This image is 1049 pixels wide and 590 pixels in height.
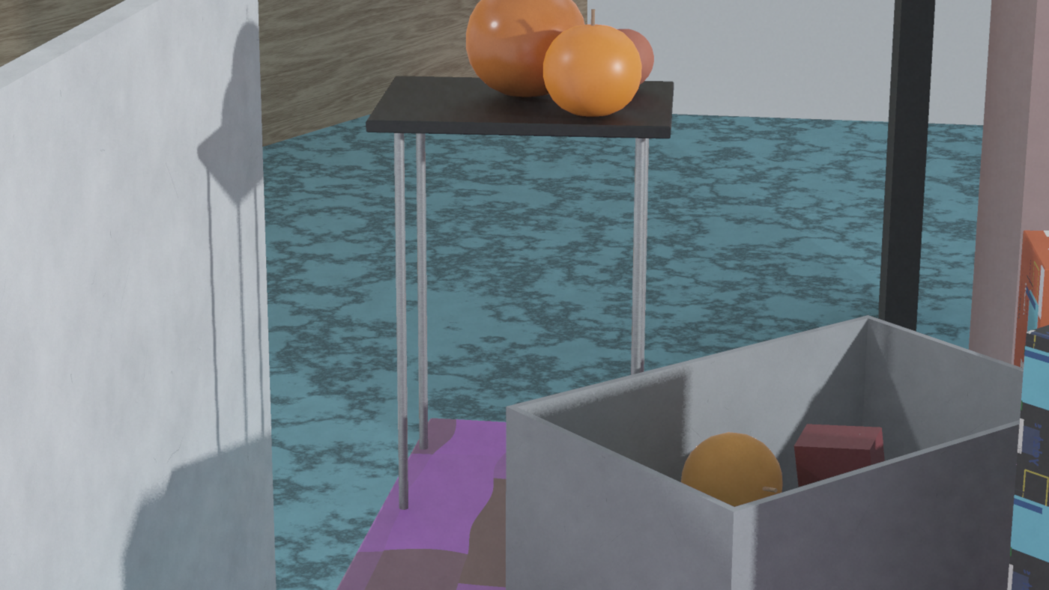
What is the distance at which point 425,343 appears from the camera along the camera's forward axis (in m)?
1.580

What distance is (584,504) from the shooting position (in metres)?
1.291

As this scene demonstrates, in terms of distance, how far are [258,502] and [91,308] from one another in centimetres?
42.0

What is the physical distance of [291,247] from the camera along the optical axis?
15.470 ft

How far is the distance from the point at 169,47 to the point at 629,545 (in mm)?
427

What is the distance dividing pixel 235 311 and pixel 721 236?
3289 millimetres

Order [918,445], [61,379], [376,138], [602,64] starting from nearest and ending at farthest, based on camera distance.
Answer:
[61,379]
[602,64]
[918,445]
[376,138]

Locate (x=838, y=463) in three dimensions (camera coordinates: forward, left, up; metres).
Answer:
(1.366, -0.189, -0.101)

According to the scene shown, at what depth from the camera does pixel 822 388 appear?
4.898 ft

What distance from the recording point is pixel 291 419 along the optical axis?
12.242 ft

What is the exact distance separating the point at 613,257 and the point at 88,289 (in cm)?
340.5

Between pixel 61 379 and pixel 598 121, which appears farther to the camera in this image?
pixel 598 121

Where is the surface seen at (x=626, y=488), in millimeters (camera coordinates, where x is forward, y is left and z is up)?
(1257, -56, -107)

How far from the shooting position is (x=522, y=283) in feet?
14.684

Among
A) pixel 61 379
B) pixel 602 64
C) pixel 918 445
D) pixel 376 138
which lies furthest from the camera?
pixel 376 138

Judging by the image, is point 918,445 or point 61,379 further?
point 918,445

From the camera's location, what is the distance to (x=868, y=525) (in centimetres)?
125.3

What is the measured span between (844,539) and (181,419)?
0.459 m

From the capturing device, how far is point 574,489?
4.253 feet

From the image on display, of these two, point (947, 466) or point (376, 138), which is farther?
point (376, 138)

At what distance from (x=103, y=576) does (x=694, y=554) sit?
1.163 feet

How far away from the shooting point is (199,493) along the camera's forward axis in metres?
1.516

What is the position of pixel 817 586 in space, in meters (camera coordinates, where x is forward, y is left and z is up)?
(1.239, -0.160, -0.160)
